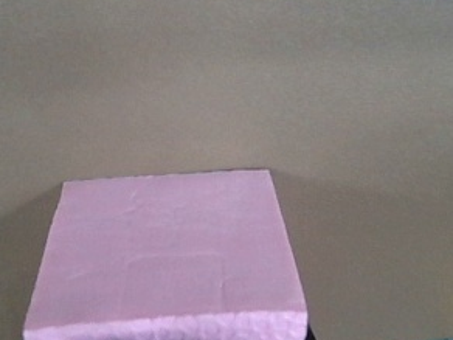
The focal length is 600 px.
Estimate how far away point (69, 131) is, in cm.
16.8
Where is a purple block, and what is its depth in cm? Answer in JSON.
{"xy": [168, 317], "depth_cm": 11.8}
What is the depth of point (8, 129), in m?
0.166
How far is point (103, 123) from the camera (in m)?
0.169
